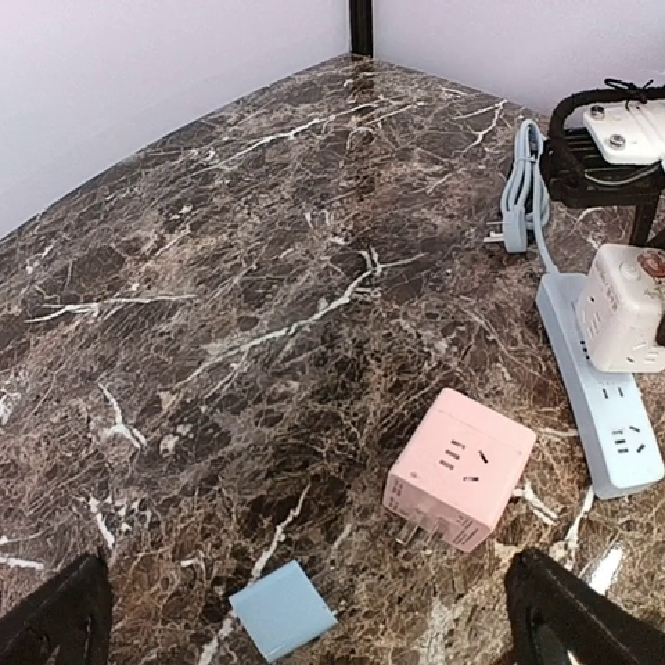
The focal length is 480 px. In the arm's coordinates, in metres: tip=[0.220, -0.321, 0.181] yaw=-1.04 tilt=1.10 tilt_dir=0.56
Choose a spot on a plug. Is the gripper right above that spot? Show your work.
Plug: at (452, 478)
Going straight down, the gripper lands at: (335, 631)
Error right in the image ≈ 0.060 m
Error up in the image ≈ 0.065 m
Image right, in the arm's axes = (cos(yaw), sin(yaw)) = (cos(-1.04), sin(-1.04)) = (0.506, -0.862)
Image up, in the arm's axes = (-sin(yaw), cos(yaw)) = (0.862, 0.506)
Move = error right × image right + error up × image up = 0.060 × (0.506, -0.862) + 0.065 × (0.862, 0.506) = (0.086, -0.019) m
Goal = tip + move = (0.220, -0.321) + (0.086, -0.019) = (0.306, -0.340) m
Distance to move = √(0.086² + (-0.019)²) = 0.088 m
Lined up (within 0.02 m)? 0.088 ≥ 0.02, so no
